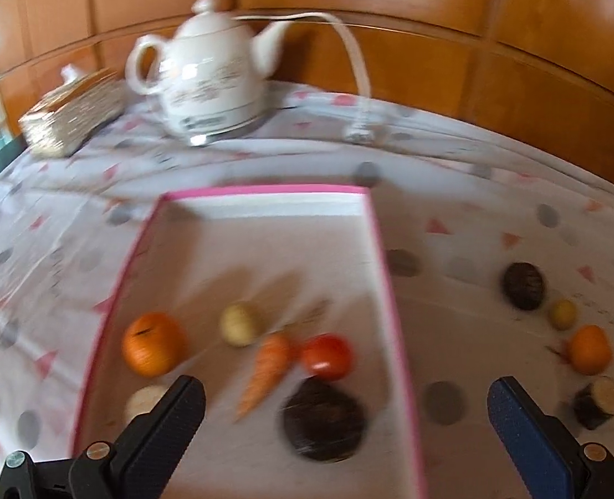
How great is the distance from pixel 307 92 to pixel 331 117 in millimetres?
58

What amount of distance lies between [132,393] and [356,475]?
14.8 cm

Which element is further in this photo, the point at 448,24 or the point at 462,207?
the point at 448,24

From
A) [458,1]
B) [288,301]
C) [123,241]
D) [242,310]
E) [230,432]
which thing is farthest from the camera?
[458,1]

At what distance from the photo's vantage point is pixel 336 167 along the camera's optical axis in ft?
1.132

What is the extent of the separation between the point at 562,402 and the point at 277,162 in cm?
34.0

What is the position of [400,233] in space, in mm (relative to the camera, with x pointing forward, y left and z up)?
(295, -83, 15)

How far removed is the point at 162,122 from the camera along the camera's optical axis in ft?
1.585

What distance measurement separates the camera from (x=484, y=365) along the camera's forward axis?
0.669 ft

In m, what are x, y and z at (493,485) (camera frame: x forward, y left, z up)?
(0.143, -0.107, -0.139)

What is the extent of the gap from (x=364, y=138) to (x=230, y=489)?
0.378 metres

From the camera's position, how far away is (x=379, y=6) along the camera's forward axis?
376 millimetres

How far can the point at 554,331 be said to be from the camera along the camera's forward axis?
0.223 m

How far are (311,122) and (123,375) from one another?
39.2cm

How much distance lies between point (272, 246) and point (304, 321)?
0.252ft

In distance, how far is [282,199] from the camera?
11.76 inches

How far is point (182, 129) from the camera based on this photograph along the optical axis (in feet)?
1.371

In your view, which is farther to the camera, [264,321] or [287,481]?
[264,321]

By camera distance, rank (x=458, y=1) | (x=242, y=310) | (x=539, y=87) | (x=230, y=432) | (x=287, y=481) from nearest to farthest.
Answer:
(x=287, y=481)
(x=230, y=432)
(x=242, y=310)
(x=458, y=1)
(x=539, y=87)

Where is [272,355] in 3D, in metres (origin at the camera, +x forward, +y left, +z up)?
(0.191, 0.021, -0.061)

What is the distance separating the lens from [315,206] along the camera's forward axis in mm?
302

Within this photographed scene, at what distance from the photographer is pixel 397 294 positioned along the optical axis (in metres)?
0.247

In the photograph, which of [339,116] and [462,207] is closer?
[462,207]
